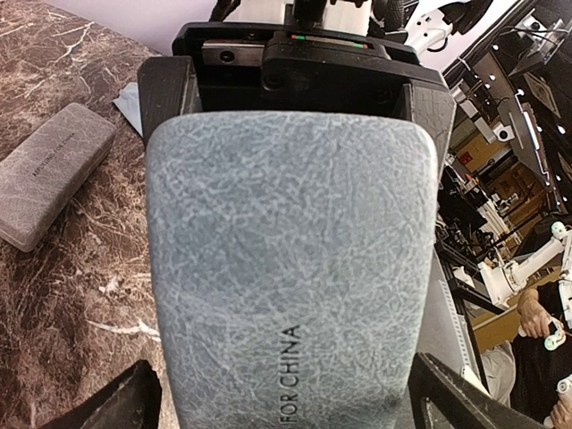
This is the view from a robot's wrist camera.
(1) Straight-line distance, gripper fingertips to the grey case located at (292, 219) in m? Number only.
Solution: 0.061
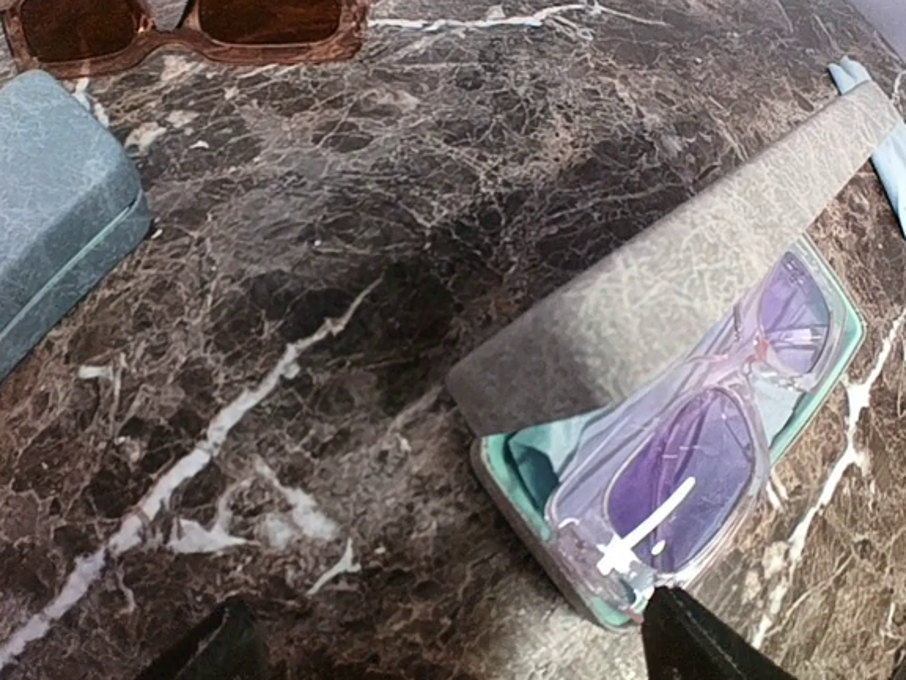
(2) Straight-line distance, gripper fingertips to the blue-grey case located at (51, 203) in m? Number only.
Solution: 0.135
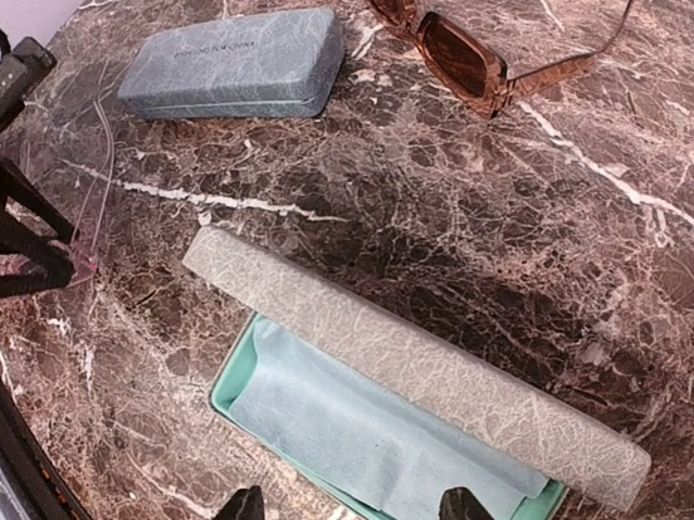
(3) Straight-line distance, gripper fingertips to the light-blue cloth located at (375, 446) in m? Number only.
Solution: 0.092
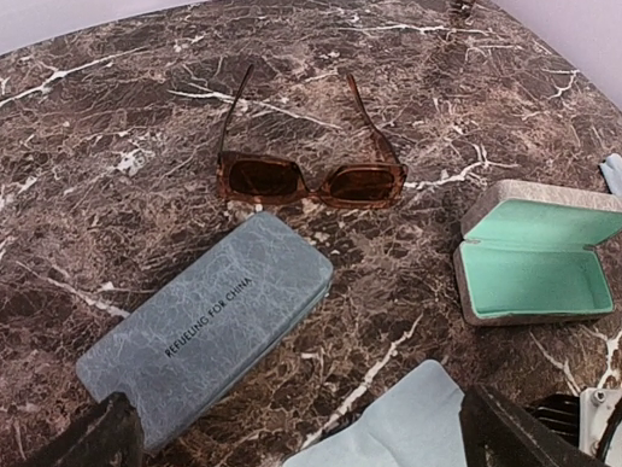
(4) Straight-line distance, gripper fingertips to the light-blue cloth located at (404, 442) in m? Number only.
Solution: 0.175
